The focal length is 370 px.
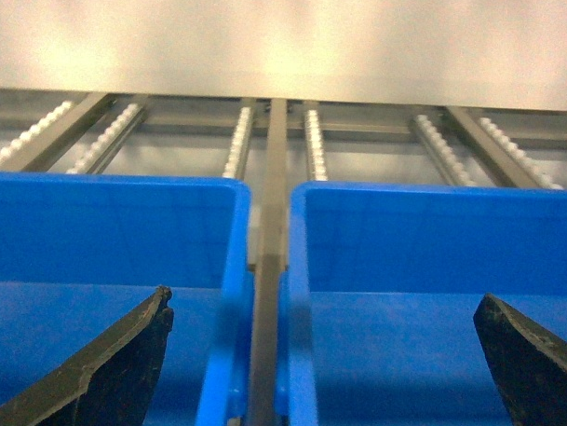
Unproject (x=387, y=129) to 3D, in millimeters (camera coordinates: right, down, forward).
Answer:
(273, -218, 974)

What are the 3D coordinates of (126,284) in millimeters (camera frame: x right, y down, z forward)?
(-193, 89, 460)

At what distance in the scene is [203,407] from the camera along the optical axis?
20.4 cm

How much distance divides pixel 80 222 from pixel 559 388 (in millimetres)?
428

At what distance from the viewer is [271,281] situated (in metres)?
0.464

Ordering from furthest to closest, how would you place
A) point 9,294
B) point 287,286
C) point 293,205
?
point 9,294 → point 293,205 → point 287,286

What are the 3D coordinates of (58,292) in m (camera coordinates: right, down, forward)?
(-0.274, 0.097, 0.455)

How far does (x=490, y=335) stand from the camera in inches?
3.60

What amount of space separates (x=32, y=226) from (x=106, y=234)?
0.081 meters

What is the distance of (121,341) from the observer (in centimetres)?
7.7

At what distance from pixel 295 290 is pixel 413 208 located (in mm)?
180

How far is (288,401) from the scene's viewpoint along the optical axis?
22.1 centimetres

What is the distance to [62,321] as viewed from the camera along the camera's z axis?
428 mm

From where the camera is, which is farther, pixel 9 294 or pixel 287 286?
pixel 9 294

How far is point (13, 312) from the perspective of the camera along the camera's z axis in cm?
43.6

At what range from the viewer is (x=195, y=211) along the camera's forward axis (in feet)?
1.270

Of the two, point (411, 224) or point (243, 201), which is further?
point (411, 224)

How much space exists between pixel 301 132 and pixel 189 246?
0.588 meters

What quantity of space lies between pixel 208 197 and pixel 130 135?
70.6 centimetres

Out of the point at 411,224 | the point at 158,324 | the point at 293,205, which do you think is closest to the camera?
the point at 158,324

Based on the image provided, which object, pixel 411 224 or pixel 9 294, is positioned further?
pixel 9 294

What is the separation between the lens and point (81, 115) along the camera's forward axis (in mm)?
864

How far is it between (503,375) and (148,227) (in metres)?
0.371
